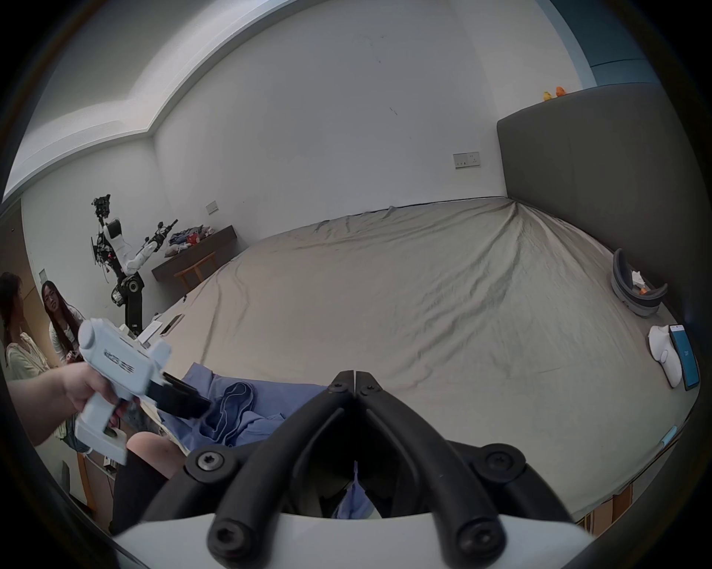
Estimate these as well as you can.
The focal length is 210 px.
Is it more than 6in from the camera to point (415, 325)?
yes
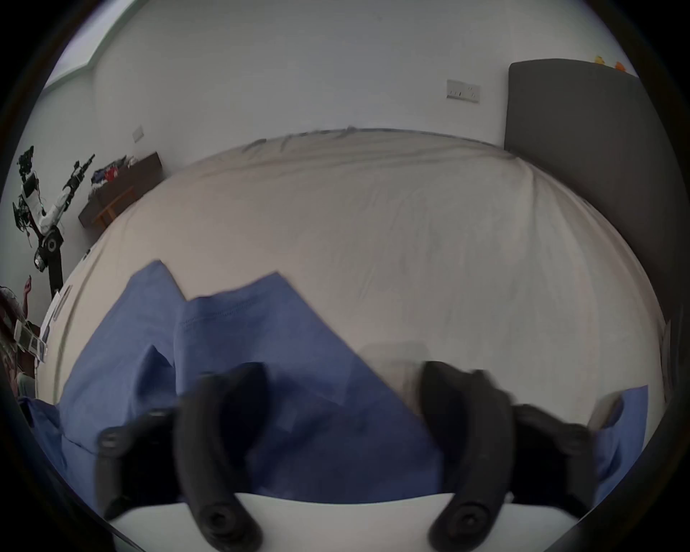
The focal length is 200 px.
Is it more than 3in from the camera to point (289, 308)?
yes
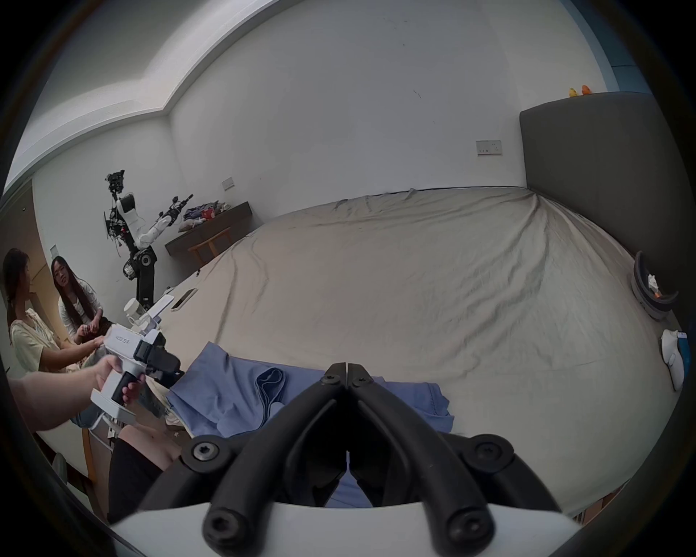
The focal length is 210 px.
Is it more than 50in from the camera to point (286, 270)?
no
